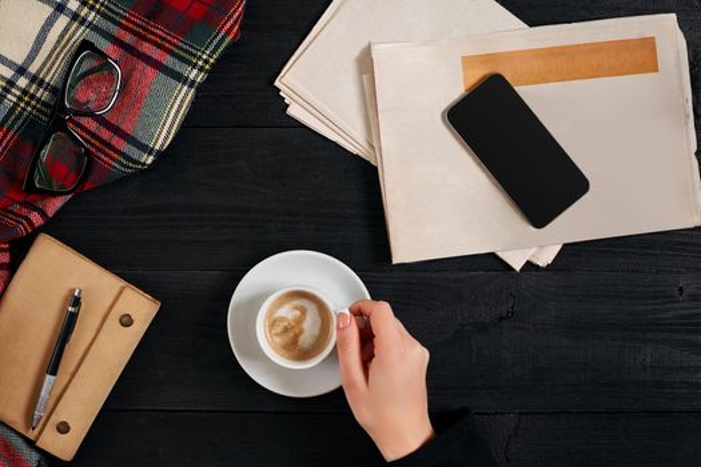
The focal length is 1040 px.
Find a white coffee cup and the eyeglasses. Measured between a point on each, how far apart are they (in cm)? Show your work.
White coffee cup: pixel (273, 351), depth ≈ 96.6 cm
Eyeglasses: pixel (74, 102), depth ≈ 98.2 cm
Offset across the image ≈ 30.1 cm
Depth offset = 98.2 - 96.6 = 1.6 cm
Distance = √(offset across the image² + depth offset²) = √(30.1² + 1.6²) = 30.1 cm
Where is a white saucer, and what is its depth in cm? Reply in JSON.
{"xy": [273, 282], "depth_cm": 99.2}
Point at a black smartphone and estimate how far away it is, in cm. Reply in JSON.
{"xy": [518, 151], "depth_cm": 99.9}
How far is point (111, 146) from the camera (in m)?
0.998
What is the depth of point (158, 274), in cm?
101.8
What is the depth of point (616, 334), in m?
1.028
